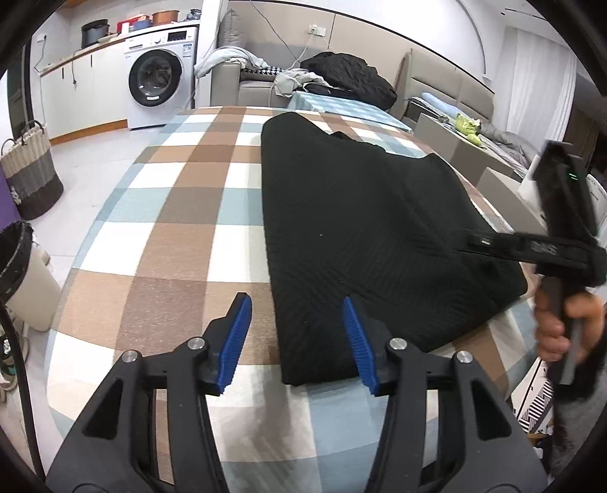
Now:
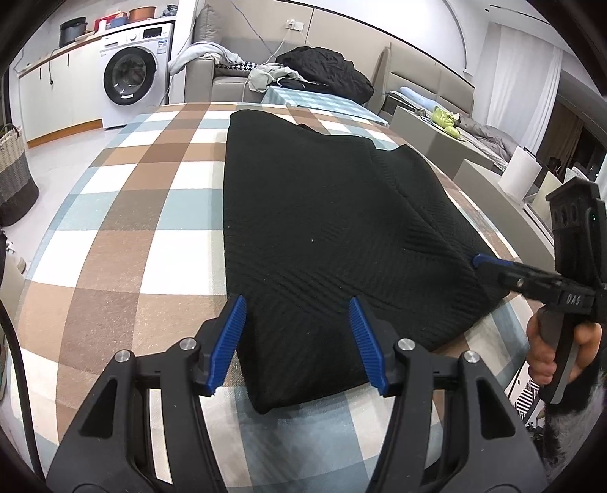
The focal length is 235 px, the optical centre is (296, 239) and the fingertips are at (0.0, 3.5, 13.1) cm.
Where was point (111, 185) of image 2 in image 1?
[160, 181]
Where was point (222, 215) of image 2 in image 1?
[261, 212]
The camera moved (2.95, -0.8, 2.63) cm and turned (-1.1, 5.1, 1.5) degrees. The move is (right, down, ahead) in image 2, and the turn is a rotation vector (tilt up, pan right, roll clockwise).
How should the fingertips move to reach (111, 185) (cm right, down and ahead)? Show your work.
Match in image 1: (160, 181)
Lens distortion: too large to triangulate
Depth ≈ 21.9 cm
Right of the camera ≈ -23.3 cm
Down from the camera ≈ -6.9 cm
From the fingertips = (right, down, depth) - fingertips = (-23.3, -6.9, 21.9) - (0.0, 3.5, 13.1) = (-23.3, -10.4, 8.8) cm
Between the fingers? no
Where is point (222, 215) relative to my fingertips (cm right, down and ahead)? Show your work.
Match in image 1: (261, 212)
Lens distortion: too large to triangulate
Depth ≈ 22.1 cm
Right of the camera ≈ -7.3 cm
Down from the camera ≈ -2.4 cm
From the fingertips = (right, down, depth) - fingertips = (-7.3, -2.4, 22.1) - (0.0, 3.5, 13.1) = (-7.3, -5.9, 9.0) cm
Between the fingers? no
